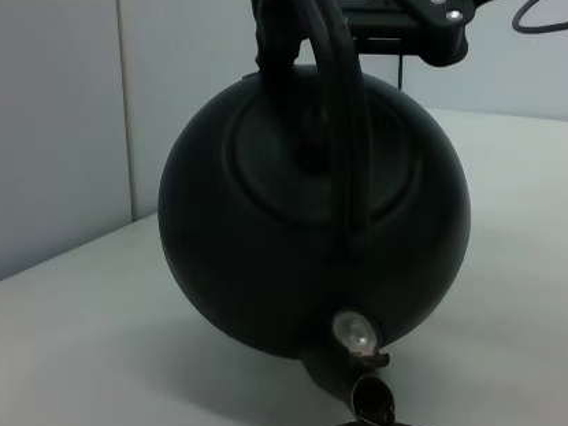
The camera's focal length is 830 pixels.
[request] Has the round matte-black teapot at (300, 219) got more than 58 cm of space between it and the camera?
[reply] No.
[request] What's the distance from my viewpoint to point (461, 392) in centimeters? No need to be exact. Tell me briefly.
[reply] Relative to the camera, point (461, 392) sits at a depth of 37 cm.
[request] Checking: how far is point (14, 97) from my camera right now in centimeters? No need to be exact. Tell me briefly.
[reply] From where the picture was taken, point (14, 97) is about 47 cm away.
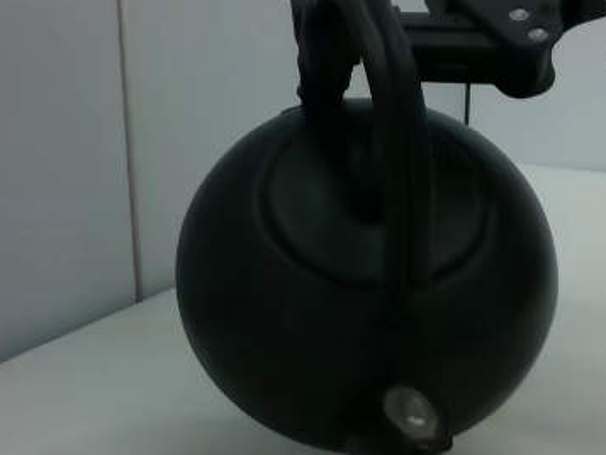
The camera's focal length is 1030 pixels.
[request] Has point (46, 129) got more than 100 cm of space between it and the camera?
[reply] No.
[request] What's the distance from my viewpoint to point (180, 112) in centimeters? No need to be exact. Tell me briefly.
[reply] Relative to the camera, point (180, 112) sits at a depth of 58 cm.
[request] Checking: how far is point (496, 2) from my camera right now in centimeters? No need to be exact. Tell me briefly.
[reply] From where the picture was taken, point (496, 2) is about 30 cm away.
